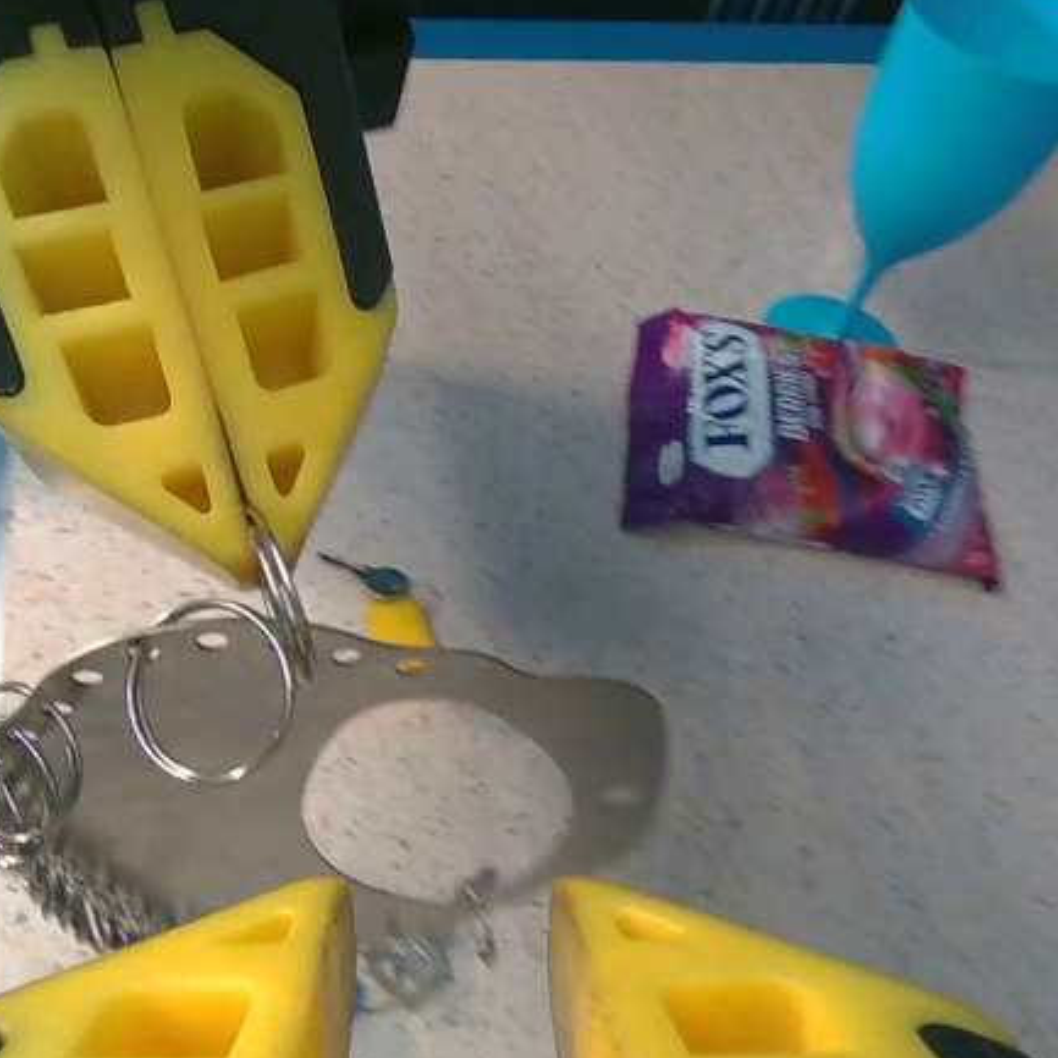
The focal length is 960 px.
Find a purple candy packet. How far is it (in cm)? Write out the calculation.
Pixel: (768, 433)
Opposite edges: (630, 414), (974, 472)
Size in the image = √((974 − 630)² + (472 − 414)²) = 349 px
Physical size ≈ 15.3 cm
Distance = focal length × physical size ÷ size in the image = 960 × 15.3 ÷ 349 = 42.1 cm
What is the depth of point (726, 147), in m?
0.606
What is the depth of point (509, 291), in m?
0.499
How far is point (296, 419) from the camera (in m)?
0.116
